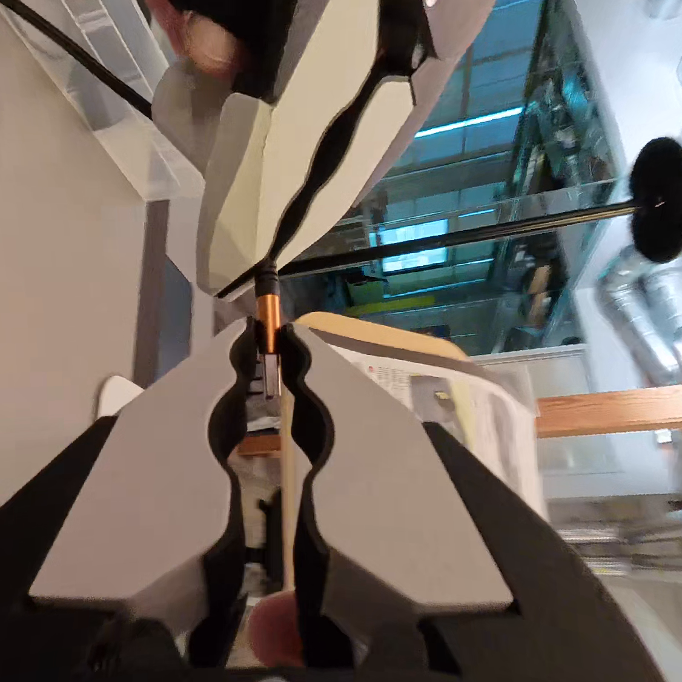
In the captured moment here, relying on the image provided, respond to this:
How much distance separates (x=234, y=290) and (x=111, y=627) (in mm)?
111

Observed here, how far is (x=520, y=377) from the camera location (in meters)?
1.660

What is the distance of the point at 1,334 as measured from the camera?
29.0 centimetres

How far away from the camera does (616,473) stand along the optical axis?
12.227ft

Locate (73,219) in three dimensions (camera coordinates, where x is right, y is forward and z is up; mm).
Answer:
(-226, 386, 100)

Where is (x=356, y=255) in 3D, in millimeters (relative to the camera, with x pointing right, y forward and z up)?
(34, 1913, 314)

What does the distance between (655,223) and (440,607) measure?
205.1 cm

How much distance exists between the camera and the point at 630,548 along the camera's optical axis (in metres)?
3.925

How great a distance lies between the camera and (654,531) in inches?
135.74

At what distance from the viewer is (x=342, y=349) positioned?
0.442 meters

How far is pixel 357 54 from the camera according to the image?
0.459 feet

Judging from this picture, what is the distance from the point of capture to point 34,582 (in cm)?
5.7

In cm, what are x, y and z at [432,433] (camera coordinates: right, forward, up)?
(1.6, 9.5, -1.8)

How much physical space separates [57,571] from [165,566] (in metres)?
0.015

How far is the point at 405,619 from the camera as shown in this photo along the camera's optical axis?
0.205ft
